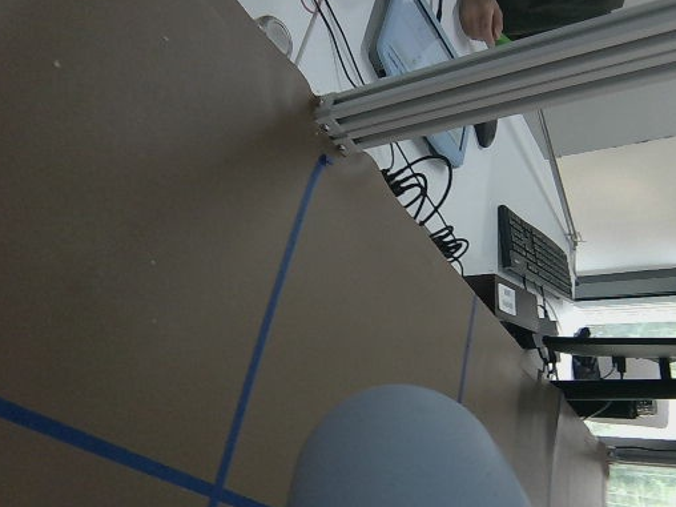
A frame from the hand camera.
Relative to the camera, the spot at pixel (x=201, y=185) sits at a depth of 511 mm.
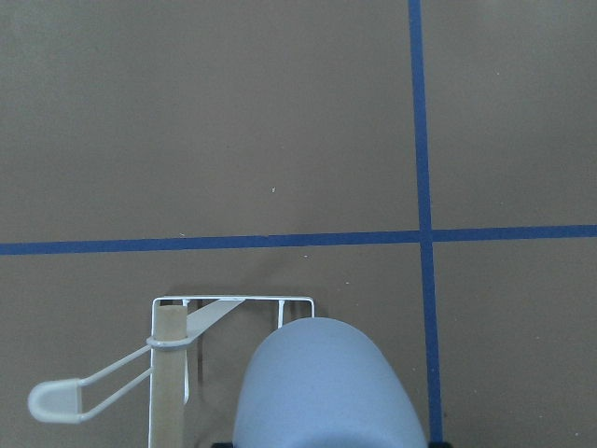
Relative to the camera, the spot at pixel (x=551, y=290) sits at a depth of 353 mm.
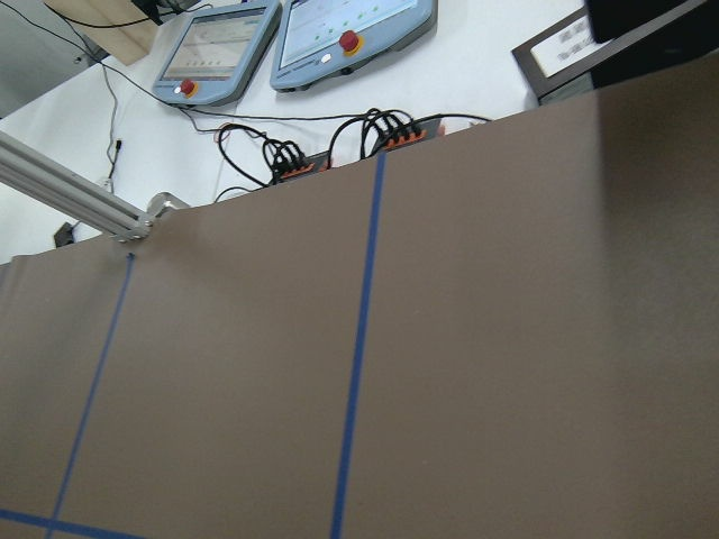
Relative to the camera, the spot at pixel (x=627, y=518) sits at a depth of 326 mm.
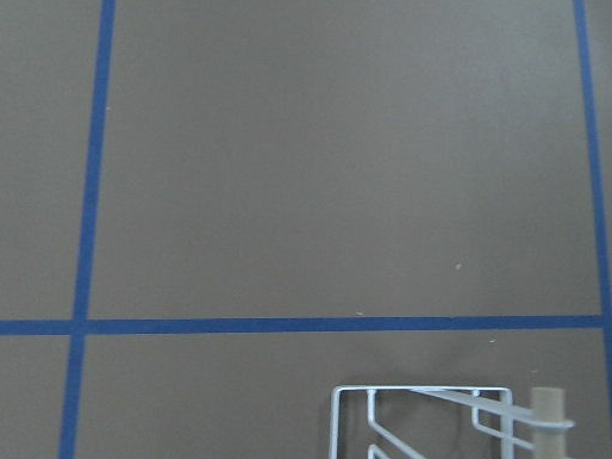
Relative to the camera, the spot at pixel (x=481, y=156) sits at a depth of 452 mm.
